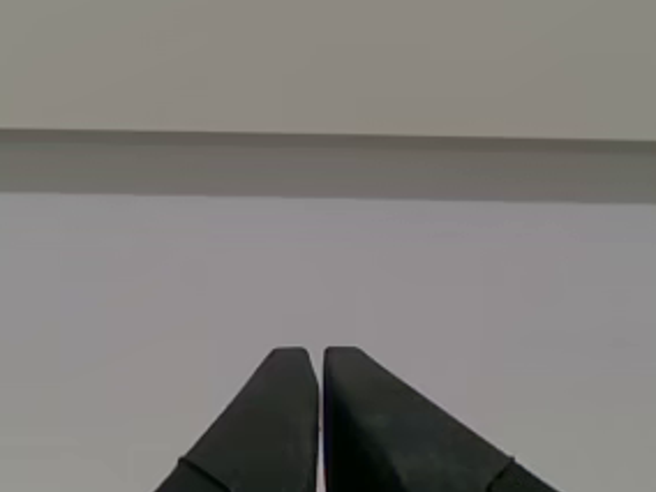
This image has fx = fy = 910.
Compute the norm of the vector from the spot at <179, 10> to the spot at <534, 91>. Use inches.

roughly 7.9 inches

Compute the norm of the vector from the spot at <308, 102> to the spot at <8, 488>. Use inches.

roughly 12.7 inches

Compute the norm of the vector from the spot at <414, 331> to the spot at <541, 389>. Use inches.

roughly 3.8 inches

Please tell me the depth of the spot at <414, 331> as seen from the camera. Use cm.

roughly 58.3 centimeters

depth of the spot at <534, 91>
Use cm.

roughly 51.3 centimeters

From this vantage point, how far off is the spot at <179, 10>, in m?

roughly 0.468 meters

